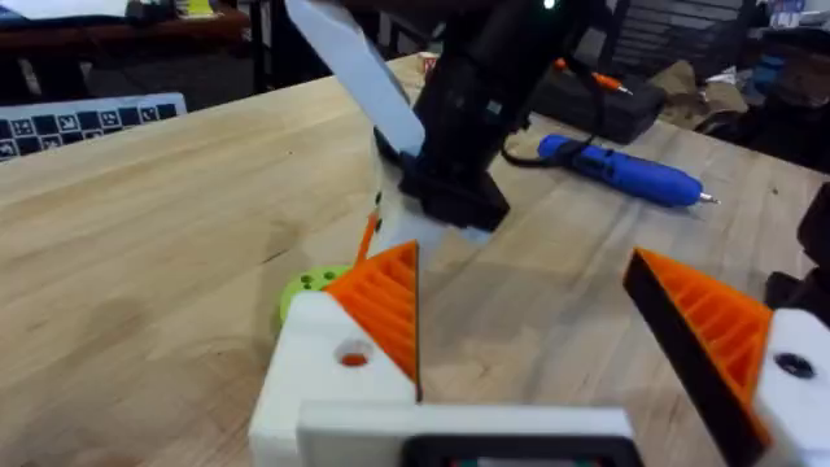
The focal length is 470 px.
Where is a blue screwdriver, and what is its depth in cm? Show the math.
Position in the image: (623, 171)
Endpoints: (540, 146), (717, 201)
Size in the image = √((717 - 540)² + (201 - 146)²) = 185 px
Real size ≈ 24.0 cm
Depth = focal length · real size / size in the image = 470 · 24.0 / 185 = 61.0 cm
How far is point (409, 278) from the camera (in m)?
0.150
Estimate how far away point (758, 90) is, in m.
1.433
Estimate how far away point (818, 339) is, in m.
0.113
